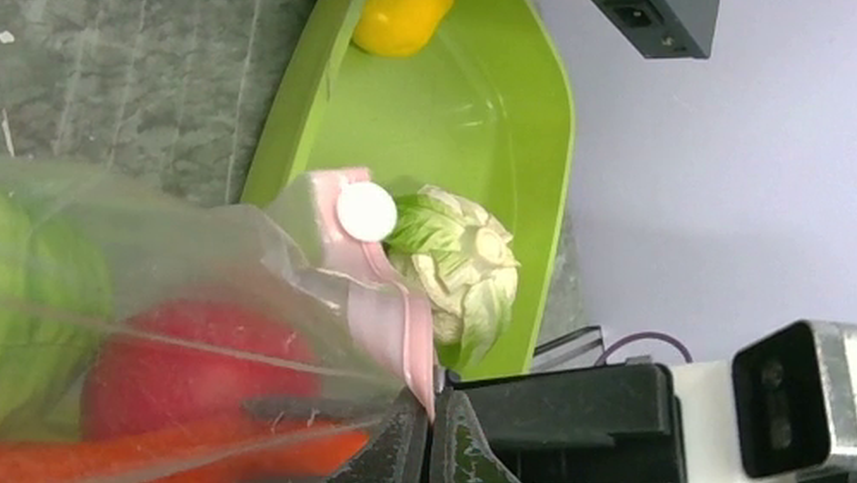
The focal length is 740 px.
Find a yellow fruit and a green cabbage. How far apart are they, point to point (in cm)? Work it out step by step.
Yellow fruit: at (409, 2), depth ≈ 53.7 cm
Green cabbage: at (449, 243), depth ≈ 54.1 cm
Gap in the image plane ≈ 17.7 cm
Depth gap = 54.1 - 53.7 = 0.4 cm
Distance = √(gap in the image plane² + depth gap²) = √(17.7² + 0.4²) = 17.7 cm
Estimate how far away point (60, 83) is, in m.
0.392
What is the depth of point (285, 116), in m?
0.452
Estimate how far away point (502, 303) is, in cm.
57.1
